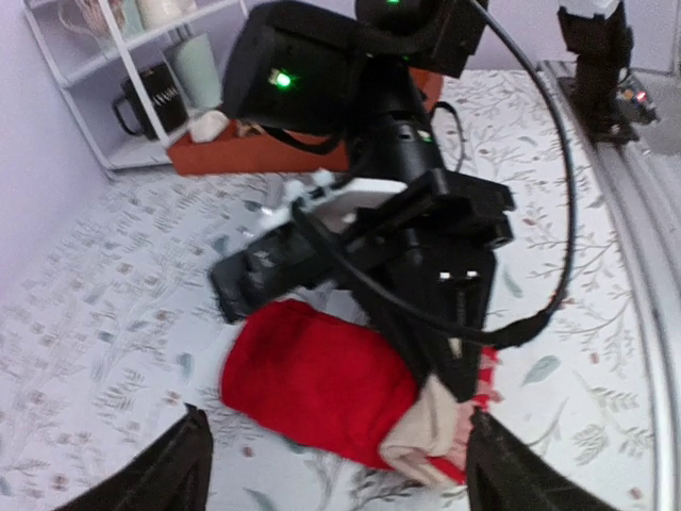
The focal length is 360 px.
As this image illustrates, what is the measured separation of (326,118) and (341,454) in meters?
0.180

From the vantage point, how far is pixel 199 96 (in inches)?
22.72

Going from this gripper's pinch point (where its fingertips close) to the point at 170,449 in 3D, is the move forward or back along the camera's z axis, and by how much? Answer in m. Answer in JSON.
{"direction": "back", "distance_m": 0.024}

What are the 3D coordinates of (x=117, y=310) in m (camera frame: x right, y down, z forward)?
(-0.215, 0.059, 0.308)

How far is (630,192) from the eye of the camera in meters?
0.262

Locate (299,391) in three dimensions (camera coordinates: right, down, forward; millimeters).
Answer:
(-22, 82, 200)

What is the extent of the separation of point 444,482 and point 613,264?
19.9 cm

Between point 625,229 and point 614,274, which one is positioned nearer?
point 614,274

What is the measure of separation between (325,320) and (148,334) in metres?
0.161

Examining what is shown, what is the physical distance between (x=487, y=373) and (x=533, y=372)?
0.101 feet

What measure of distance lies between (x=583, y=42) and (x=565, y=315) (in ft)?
1.069

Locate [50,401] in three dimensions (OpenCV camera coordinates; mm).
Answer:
(-263, 139, 241)

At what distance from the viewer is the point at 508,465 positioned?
65mm

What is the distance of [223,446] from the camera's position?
0.638 ft

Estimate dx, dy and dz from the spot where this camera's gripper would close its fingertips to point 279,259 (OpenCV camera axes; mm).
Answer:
(-21, -49, 36)

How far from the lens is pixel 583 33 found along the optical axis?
0.294 meters

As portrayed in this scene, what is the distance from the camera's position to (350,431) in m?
0.177

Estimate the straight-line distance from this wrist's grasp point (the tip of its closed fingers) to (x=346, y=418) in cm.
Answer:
9.8

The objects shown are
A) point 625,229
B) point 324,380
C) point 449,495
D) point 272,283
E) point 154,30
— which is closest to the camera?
point 272,283

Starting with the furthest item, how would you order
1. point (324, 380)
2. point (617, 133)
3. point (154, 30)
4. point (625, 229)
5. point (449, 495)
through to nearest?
1. point (154, 30)
2. point (617, 133)
3. point (625, 229)
4. point (324, 380)
5. point (449, 495)

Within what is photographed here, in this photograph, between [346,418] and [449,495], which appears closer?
[449,495]

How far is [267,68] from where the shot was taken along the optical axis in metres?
0.153

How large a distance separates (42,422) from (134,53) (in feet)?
2.071

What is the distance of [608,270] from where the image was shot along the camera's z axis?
8.48 inches

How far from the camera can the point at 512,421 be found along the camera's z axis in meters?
0.168

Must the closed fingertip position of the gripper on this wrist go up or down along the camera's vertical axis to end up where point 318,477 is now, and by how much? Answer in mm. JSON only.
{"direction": "down", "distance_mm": 72}

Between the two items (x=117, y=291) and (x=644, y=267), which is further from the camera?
(x=117, y=291)
